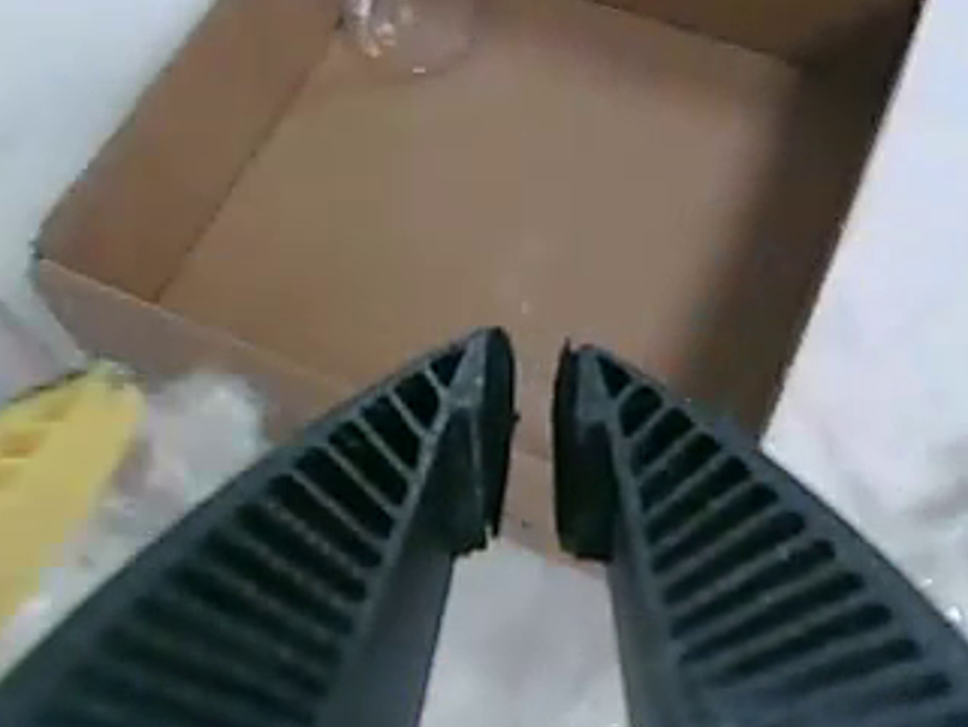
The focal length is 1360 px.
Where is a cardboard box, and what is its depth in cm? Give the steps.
Position in the image: (514, 167)
Opposite edges: (205, 18), (818, 287)
Apparent size = sqrt((818 - 205)**2 + (287 - 18)**2) = 669 px
True size ~ 15.9 cm
Distance from the camera = focal length * true size / apparent size = 1360 * 15.9 / 669 = 32.3 cm
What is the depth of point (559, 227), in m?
0.34
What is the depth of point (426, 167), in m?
0.35
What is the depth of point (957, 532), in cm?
29.9
